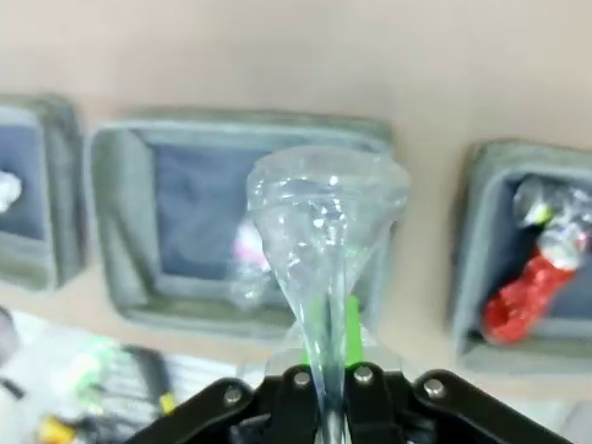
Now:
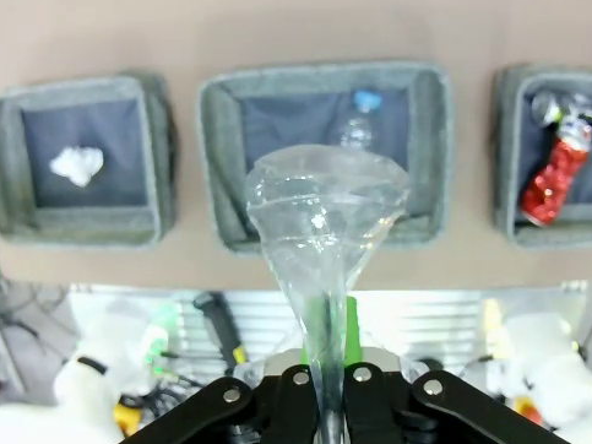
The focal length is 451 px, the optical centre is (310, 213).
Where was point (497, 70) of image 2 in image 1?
[472, 145]
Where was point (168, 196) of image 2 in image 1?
[71, 241]
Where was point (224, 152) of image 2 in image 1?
[132, 205]
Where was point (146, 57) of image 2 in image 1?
[66, 83]
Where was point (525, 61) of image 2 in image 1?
[512, 137]
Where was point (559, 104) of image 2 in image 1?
[549, 201]
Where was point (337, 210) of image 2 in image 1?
moved
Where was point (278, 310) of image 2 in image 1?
[210, 365]
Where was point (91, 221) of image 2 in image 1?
[10, 248]
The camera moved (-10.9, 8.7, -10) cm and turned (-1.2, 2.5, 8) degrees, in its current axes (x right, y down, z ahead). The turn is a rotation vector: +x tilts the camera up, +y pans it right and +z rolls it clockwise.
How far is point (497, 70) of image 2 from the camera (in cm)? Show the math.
Match in image 1: (472, 145)
Lens distortion: too large to triangulate
Depth by eye ~ 53.0 cm
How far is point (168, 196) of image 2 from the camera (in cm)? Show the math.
Match in image 1: (71, 241)
Lens distortion: too large to triangulate
Depth by eye ~ 57.6 cm
